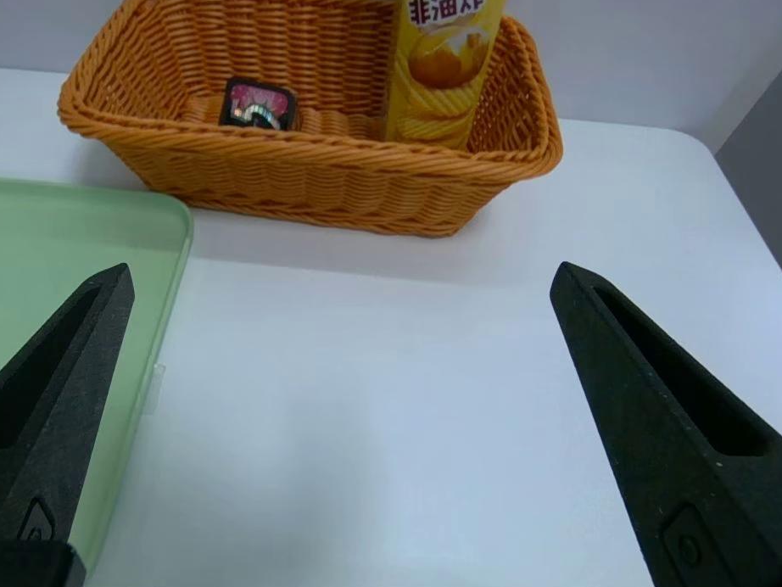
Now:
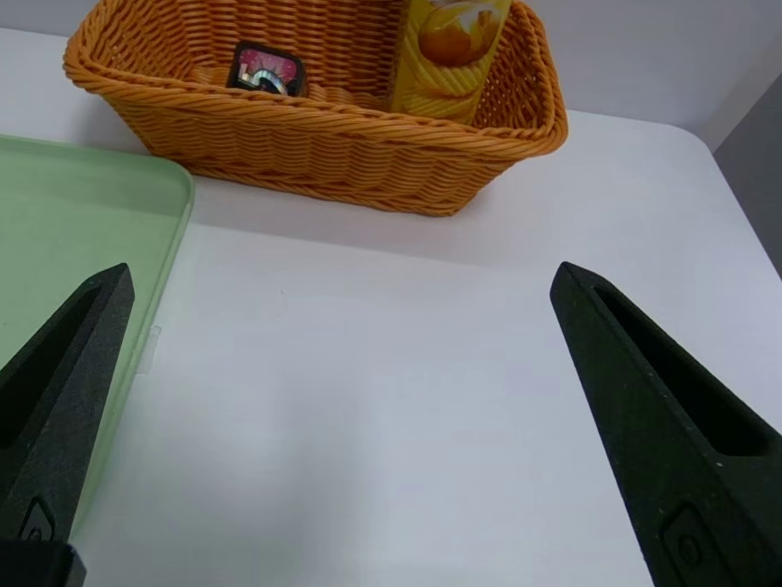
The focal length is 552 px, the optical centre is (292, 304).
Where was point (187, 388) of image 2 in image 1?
[193, 428]
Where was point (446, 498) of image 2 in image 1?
[456, 529]
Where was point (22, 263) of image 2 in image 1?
[26, 307]
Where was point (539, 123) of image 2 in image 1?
[534, 143]
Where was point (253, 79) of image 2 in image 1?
[245, 114]
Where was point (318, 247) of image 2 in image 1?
[318, 275]
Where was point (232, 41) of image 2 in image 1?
[226, 71]
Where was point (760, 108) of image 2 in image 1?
[760, 106]
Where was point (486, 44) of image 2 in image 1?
[477, 65]
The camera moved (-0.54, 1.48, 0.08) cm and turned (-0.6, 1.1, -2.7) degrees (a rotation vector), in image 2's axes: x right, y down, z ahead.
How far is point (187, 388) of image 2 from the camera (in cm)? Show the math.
Same point in image 1: (193, 428)
Lens distortion: small
With the camera's turn undone = (193, 428) rotated by (0.6, -1.1, 2.7) degrees = (177, 417)
Disparity in y = 417 - 388 = 29 px
Pixels from centre = 417 - 304 = 113 px
Depth = (focal length * move down - pixels from centre * move ahead) / disparity = (552 * 1.48 - 113 * 0.08) / 29 = (816.96 - 9.04) / 29 = 807.92 / 29 = 27.9 cm
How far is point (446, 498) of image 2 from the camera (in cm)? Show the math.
Same point in image 1: (456, 529)
Lens distortion: small
With the camera's turn undone = (456, 529) rotated by (0.6, -1.1, 2.7) degrees = (433, 528)
Disparity in y = 528 - 498 = 30 px
Pixels from centre = 528 - 304 = 224 px
Depth = (focal length * move down - pixels from centre * move ahead) / disparity = (552 * 1.48 - 224 * 0.08) / 30 = (816.96 - 17.92) / 30 = 799.04 / 30 = 26.6 cm
